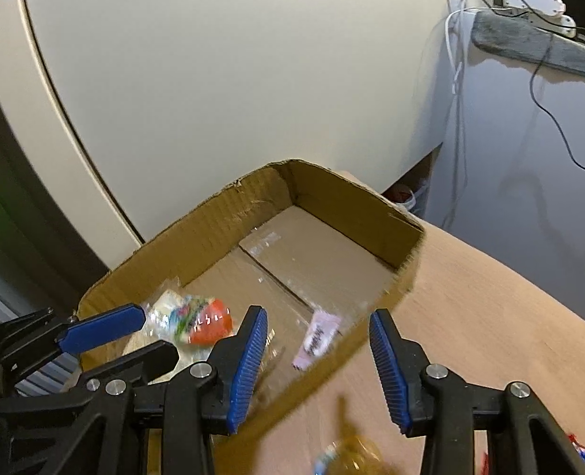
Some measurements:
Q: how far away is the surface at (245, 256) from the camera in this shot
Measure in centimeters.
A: 28.3 cm
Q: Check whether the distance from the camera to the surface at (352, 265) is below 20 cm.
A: nope
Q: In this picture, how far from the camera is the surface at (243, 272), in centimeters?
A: 27.0 cm
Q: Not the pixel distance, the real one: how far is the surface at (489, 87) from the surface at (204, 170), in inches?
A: 21.5 in
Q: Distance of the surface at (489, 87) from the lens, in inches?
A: 16.7 in
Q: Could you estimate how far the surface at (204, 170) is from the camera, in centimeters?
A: 26.1 cm
